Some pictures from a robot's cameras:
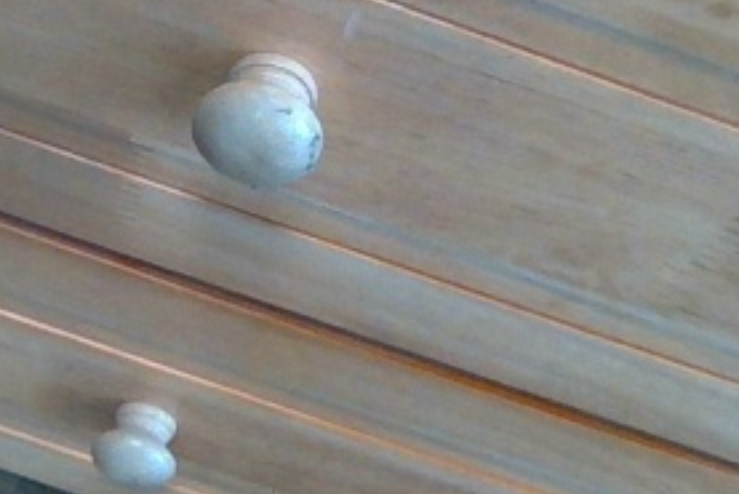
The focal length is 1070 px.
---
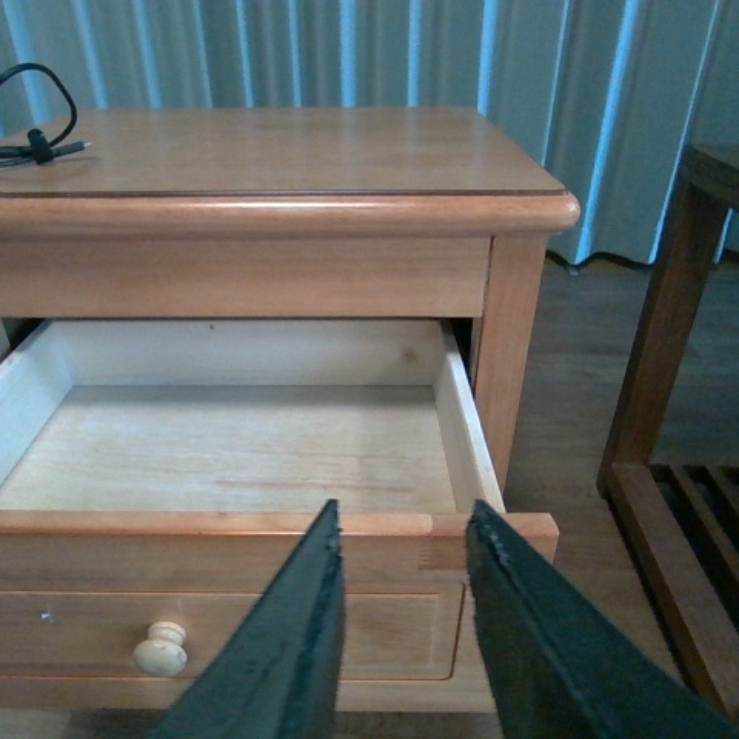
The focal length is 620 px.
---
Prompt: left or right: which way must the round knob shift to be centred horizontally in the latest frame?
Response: right

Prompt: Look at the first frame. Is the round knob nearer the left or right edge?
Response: left

